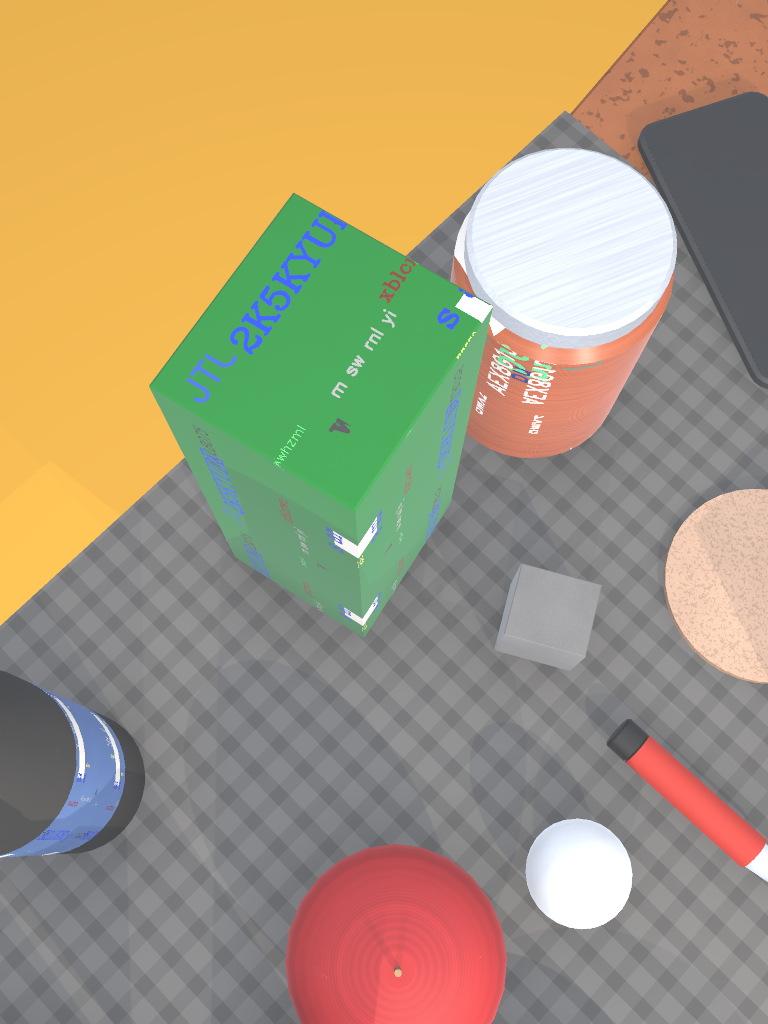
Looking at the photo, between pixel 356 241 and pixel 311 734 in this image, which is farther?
pixel 311 734

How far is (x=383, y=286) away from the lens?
32.7 cm

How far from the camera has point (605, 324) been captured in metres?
0.402

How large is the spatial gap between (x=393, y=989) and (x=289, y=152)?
124.6 centimetres

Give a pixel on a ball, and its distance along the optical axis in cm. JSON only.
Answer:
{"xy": [579, 873], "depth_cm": 43.5}

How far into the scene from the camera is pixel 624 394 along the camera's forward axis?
1.763ft

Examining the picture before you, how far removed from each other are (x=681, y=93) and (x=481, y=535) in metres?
0.265

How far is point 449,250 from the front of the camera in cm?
55.9

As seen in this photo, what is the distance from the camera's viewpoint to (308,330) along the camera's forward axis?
0.323 m

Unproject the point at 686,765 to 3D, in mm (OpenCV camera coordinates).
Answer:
(132, 111, 488)

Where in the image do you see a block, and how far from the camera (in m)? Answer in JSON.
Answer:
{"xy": [548, 617], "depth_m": 0.466}

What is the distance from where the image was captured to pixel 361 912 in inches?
15.83

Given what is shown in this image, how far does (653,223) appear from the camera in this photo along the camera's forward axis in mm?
413

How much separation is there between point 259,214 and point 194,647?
1.029 metres

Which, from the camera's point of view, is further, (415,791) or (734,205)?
(734,205)

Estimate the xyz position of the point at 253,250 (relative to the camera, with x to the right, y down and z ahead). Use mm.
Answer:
(-39, -77, 330)

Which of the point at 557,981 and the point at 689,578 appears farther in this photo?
the point at 689,578

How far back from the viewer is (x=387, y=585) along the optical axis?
47.3 cm

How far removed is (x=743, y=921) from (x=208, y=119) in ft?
4.169
